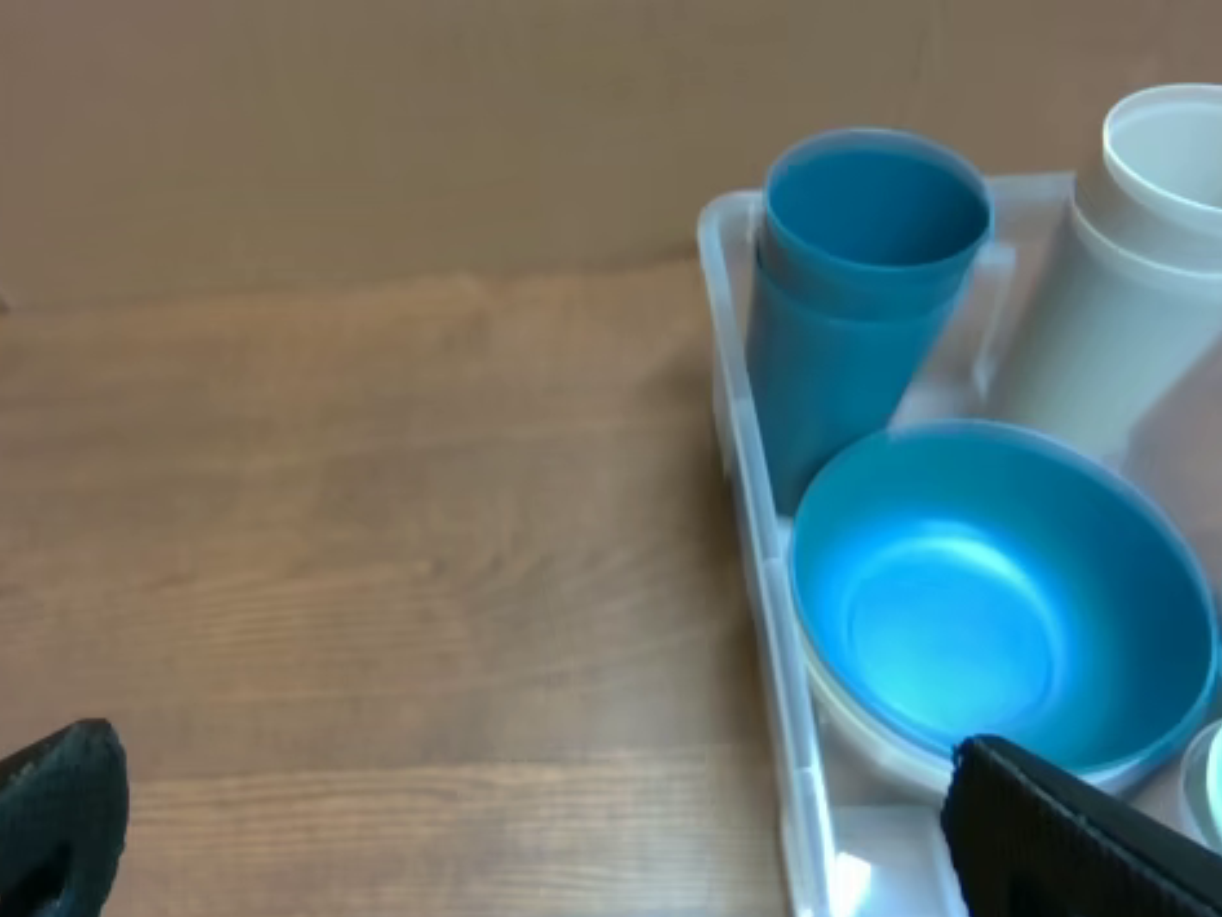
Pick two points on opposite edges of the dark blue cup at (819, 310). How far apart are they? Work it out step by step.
Actual span ≈ 8.1 cm
Opposite edges: (754, 281), (924, 358)
Span in pixels = sqrt((924 - 754)^2 + (358 - 281)^2) = 187 px
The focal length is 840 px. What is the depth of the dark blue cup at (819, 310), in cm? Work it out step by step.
Distance = focal length * actual span / span in pixels = 840 * 8.1 / 187 = 36.4 cm
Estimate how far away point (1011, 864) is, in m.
0.083
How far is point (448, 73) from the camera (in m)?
0.516
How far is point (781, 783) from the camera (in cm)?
40.3
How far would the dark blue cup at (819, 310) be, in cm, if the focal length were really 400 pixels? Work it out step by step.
Distance = focal length * actual span / span in pixels = 400 * 8.1 / 187 = 17.3 cm
